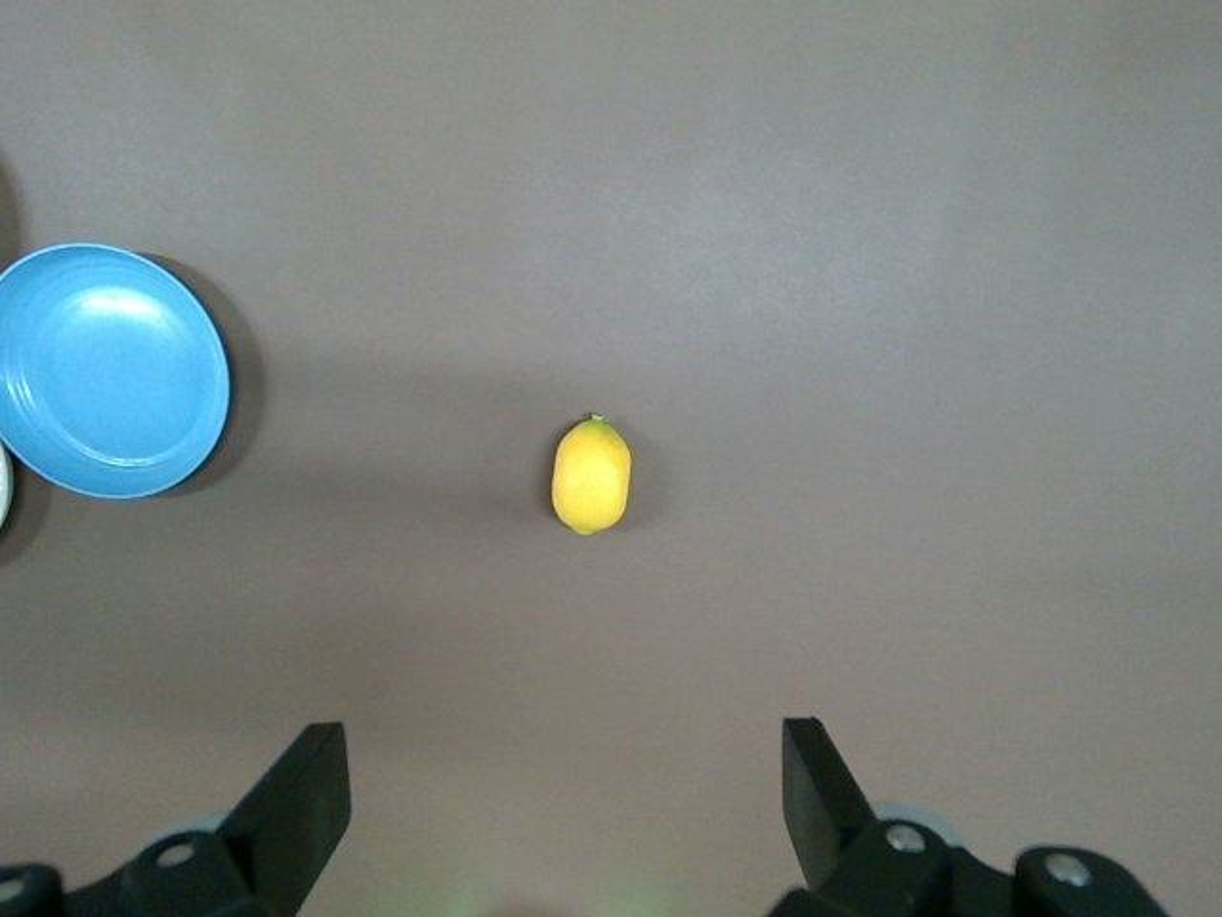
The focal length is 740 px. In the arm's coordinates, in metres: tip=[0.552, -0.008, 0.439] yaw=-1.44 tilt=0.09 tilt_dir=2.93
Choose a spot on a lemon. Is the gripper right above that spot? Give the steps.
Lemon: at (592, 457)
Where the gripper would land: (611, 435)
Gap right in the picture ≈ -0.013 m
Gap up in the picture ≈ -0.014 m
Picture right, in the arm's axes = (cos(yaw), sin(yaw)) = (cos(-1.44), sin(-1.44)) = (0.130, -0.991)
Picture up, in the arm's axes = (-sin(yaw), cos(yaw)) = (0.991, 0.130)
Move = gap right · picture right + gap up · picture up = -0.013 · (0.130, -0.991) + (-0.014) · (0.991, 0.130) = (-0.016, 0.011) m
Target = tip + move = (0.552, -0.008) + (-0.016, 0.011) = (0.536, 0.003) m
Distance to move = √((-0.016)² + 0.011²) = 0.019 m
Lined up (within 0.02 m)? 0.019 < 0.02, so yes
